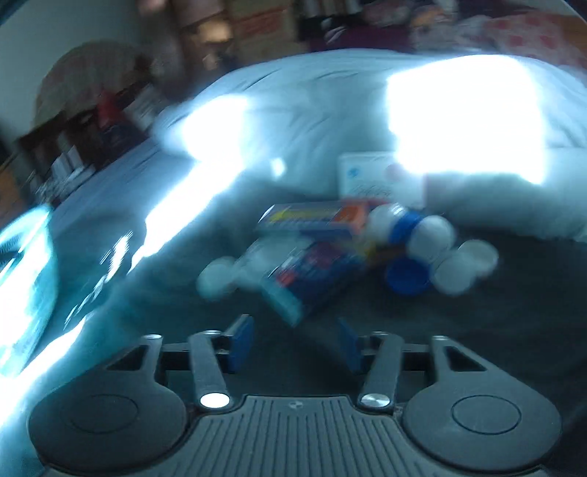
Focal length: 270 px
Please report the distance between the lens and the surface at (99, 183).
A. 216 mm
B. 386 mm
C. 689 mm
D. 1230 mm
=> C
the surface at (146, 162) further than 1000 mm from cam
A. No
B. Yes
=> A
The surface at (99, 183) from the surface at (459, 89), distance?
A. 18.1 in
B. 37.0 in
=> B
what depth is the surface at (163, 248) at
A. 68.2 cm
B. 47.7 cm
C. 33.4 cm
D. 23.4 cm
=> C
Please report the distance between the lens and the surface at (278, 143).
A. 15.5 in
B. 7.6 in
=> A
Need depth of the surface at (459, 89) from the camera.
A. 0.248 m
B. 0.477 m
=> A
